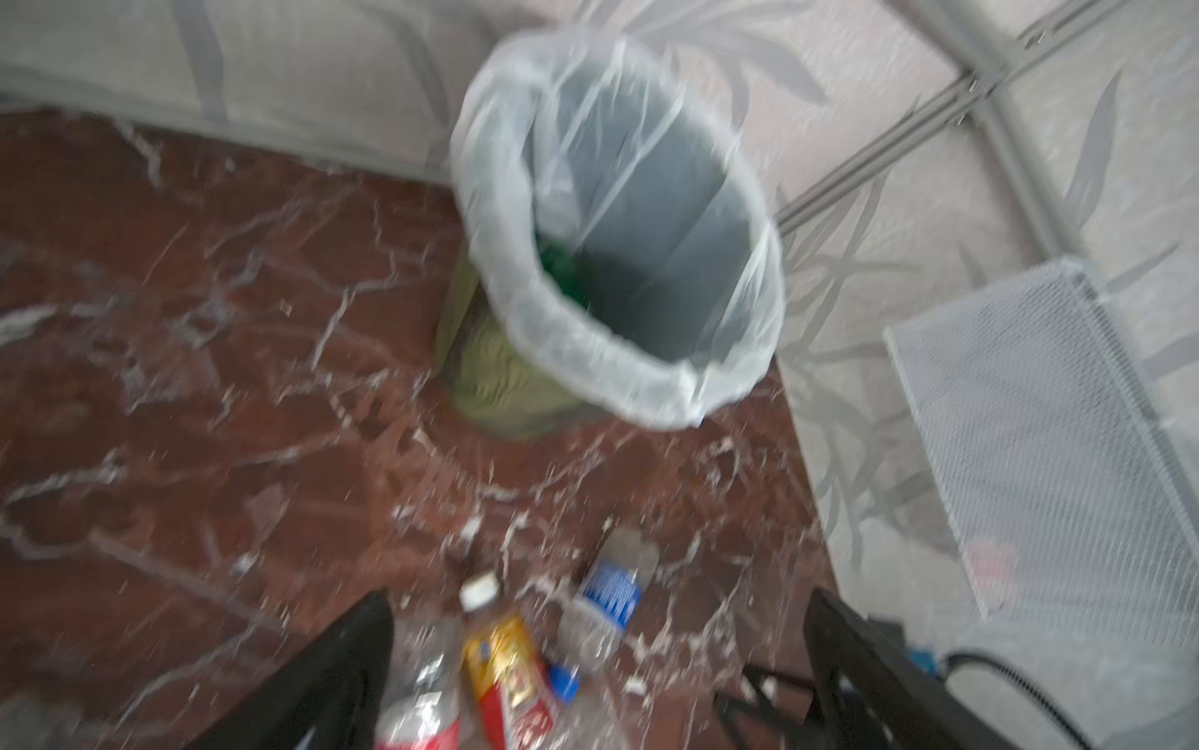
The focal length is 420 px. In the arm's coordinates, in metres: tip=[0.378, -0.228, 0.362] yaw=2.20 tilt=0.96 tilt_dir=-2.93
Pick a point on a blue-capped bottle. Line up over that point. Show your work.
Blue-capped bottle: at (601, 607)
Where the gripper would land: (393, 573)
Offset right in the picture ≈ 0.185 m
Offset up in the picture ≈ -0.032 m
Picture right, in the arm's axes = (cos(yaw), sin(yaw)) = (cos(2.20), sin(2.20)) = (-0.589, 0.808)
Picture up, in the arm's axes = (-sin(yaw), cos(yaw)) = (-0.808, -0.589)
Move = offset right × picture right + offset up × picture up = 0.185 × (-0.589, 0.808) + (-0.032) × (-0.808, -0.589) = (-0.083, 0.168) m
New position = tip + move = (0.378, -0.228) + (-0.083, 0.168) = (0.295, -0.060) m
Distance to move = √((-0.083)² + 0.168²) = 0.187 m
Already lined up (within 0.02 m)? 0.187 ≥ 0.02, so no
